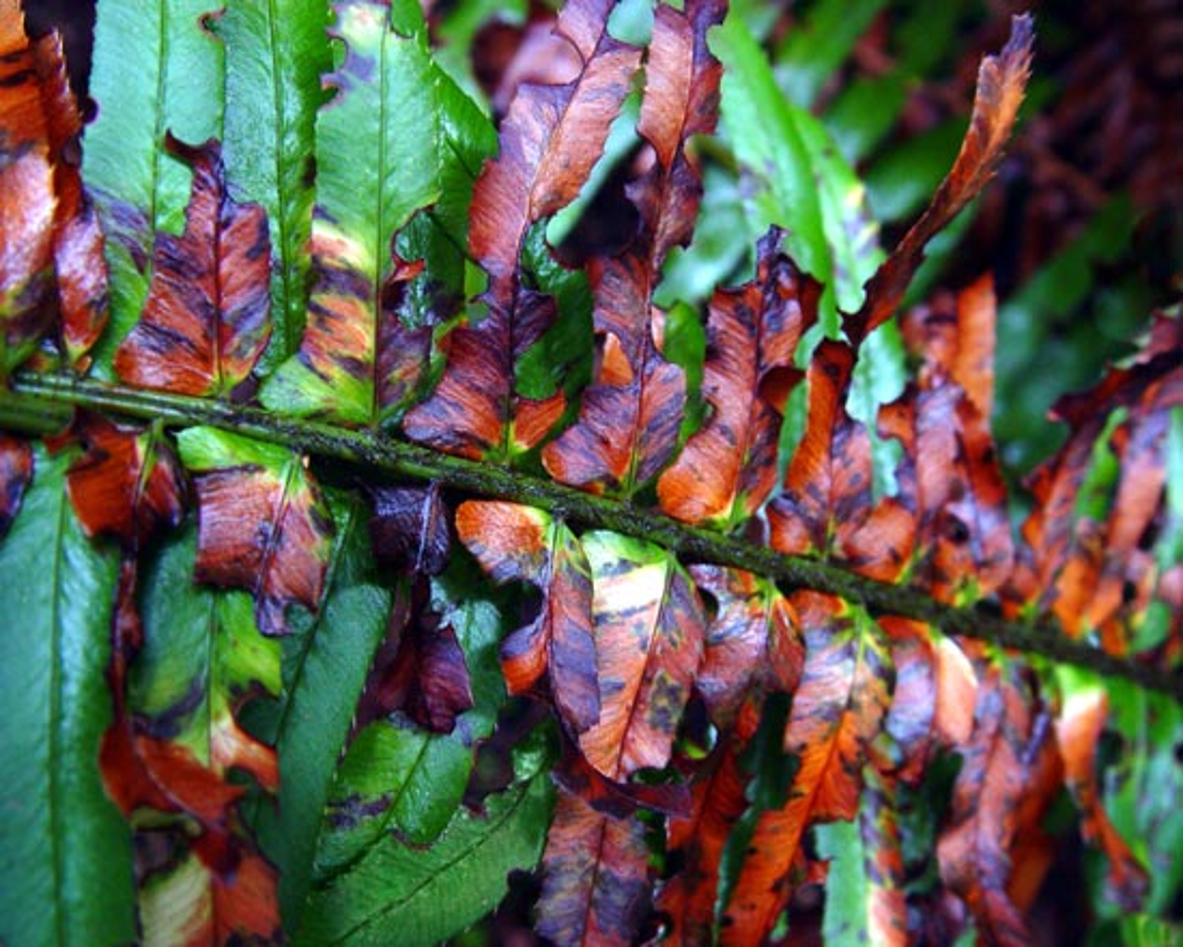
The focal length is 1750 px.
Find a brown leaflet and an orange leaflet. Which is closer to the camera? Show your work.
Brown leaflet: at (72, 216), depth ≈ 20.8 cm
Orange leaflet: at (960, 175), depth ≈ 23.2 cm
Depths: 20.8 < 23.2
Answer: brown leaflet
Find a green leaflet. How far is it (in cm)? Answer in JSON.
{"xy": [321, 700], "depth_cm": 21.9}
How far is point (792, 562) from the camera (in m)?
0.25
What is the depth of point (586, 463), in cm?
23.0
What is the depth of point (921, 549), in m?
0.27
